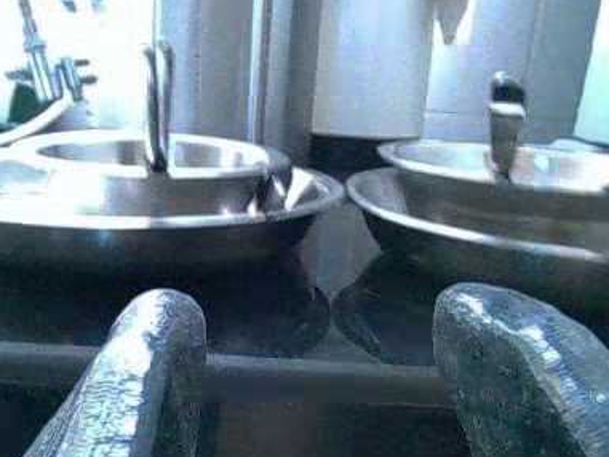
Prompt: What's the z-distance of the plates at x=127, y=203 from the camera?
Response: 248 mm.

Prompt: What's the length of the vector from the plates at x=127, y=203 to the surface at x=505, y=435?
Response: 197 mm.

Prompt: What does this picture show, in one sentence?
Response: Two gripper fingers point toward stacks of shiny metal dishes with upright metal handles on a dark, glossy surface, with a tap in the background.

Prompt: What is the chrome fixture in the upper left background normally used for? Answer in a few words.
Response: Supplying running water

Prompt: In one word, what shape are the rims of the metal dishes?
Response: Round

